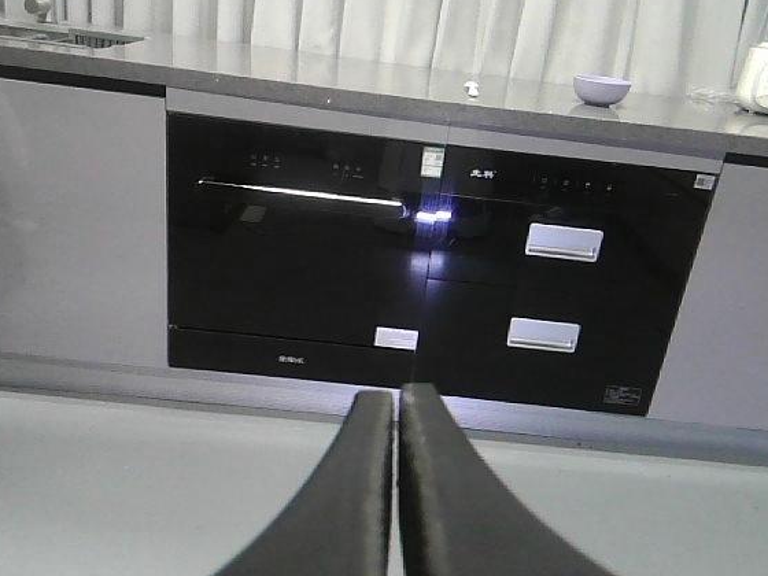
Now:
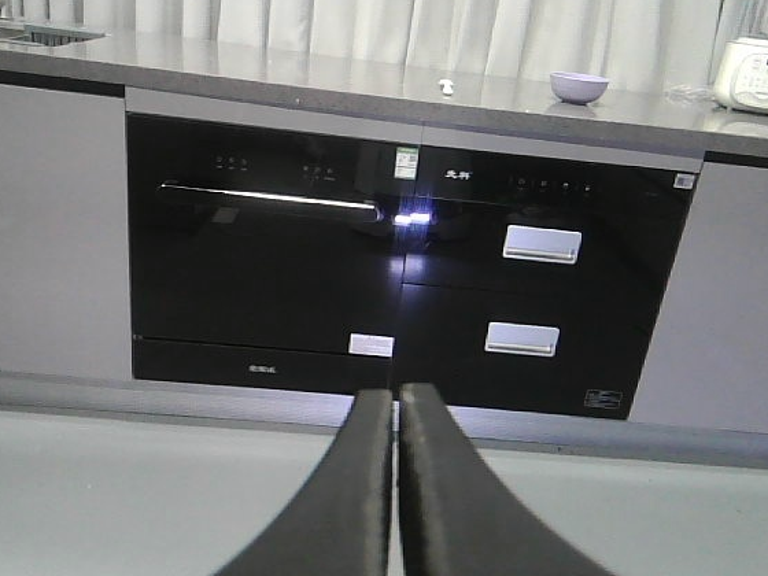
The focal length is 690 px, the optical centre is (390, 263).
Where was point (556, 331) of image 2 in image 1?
[577, 327]
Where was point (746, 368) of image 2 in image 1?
[766, 367]
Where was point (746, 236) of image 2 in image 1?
[766, 236]
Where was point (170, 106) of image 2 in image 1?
[208, 106]
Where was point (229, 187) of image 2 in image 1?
[262, 183]
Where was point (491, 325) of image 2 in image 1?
[513, 321]
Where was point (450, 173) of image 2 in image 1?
[475, 172]
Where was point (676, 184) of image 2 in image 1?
[696, 185]
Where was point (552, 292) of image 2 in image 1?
[572, 290]
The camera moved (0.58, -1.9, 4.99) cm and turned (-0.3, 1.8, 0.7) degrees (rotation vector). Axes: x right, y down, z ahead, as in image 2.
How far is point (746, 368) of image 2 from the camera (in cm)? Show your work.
Match in image 1: (766, 367)
Lens distortion: small
Corrected for the turn = (766, 367) rotated by (0.3, -1.8, -0.7) degrees = (739, 357)
Parallax in y = 357 − 368 = -11 px
Pixels from centre = 357 − 263 = 94 px
Depth = (focal length × move down − pixels from centre × move ahead) ÷ parallax = (690 × (-1.9) − 94 × 4.99) ÷ (-11) = (-1311 − 469.06) ÷ (-11) = -1780.06 ÷ (-11) = 161.8 cm
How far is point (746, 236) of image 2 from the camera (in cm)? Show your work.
Match in image 1: (766, 236)
Lens distortion: small
Corrected for the turn = (766, 236) rotated by (0.3, -1.8, -0.7) degrees = (738, 228)
Parallax in x = 738 − 746 = -8 px, too small to triangulate
Depth ≈ 147.9 cm
